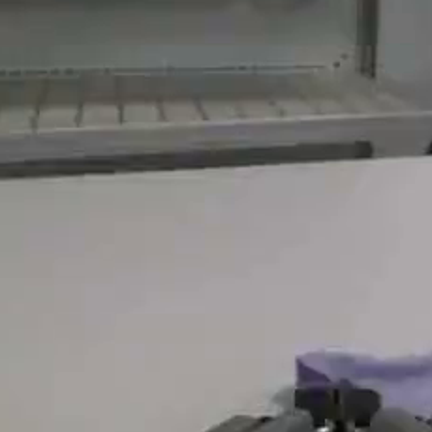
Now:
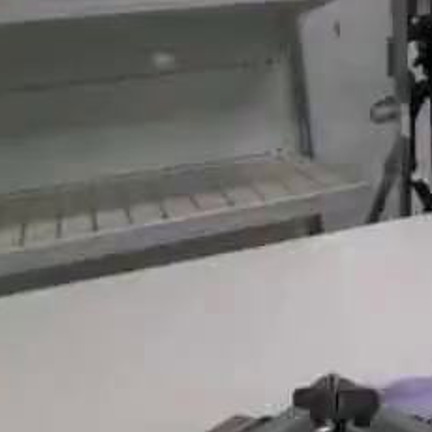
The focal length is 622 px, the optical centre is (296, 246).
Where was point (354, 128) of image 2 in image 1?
[425, 50]
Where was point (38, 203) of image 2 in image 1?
[57, 87]
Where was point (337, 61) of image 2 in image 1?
out of view
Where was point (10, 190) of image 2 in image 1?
[27, 68]
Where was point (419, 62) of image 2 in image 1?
out of view
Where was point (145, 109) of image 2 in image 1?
out of view
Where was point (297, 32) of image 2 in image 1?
out of view
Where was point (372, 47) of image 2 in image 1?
out of view
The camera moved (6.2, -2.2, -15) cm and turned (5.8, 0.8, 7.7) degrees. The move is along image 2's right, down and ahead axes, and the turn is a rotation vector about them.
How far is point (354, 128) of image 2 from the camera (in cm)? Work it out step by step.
In image 1: (425, 50)
Lens distortion: small
With the camera's turn undone = (425, 50) rotated by (-5.8, -0.8, -7.7) degrees = (390, 103)
Shift in x = 390 - 354 = 36 px
Pixels from centre = 390 - 296 = 94 px
Depth = (focal length · move right - pixels from centre · move ahead) / shift = (622 · 6.2 - 94 · (-15)) / 36 = (3856.4 - (-1410)) / 36 = 5266.4 / 36 = 146.3 cm
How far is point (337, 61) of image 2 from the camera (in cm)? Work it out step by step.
In image 1: out of view, so can't triangulate
Estimated depth ≈ 140.6 cm
